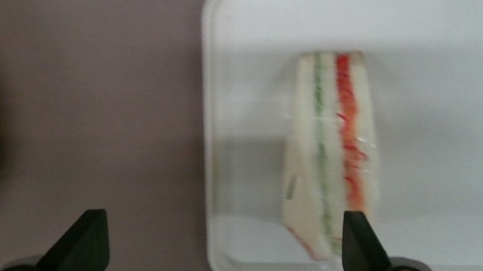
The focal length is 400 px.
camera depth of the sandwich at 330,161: 25.6 cm
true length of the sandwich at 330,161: 14.6 cm
